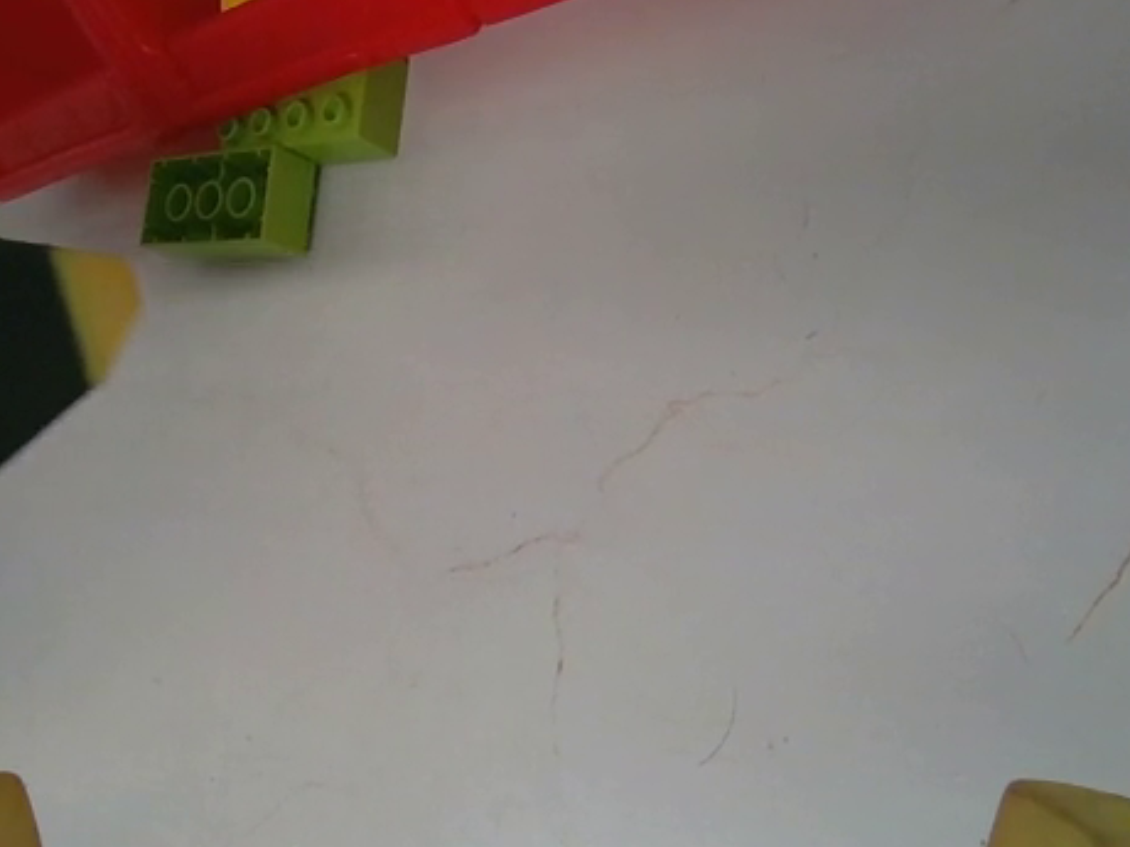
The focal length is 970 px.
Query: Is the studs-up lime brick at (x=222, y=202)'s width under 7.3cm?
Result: yes
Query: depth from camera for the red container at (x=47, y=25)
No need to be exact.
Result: About 39cm.
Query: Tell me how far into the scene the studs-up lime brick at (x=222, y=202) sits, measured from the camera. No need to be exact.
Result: Its depth is about 32cm.
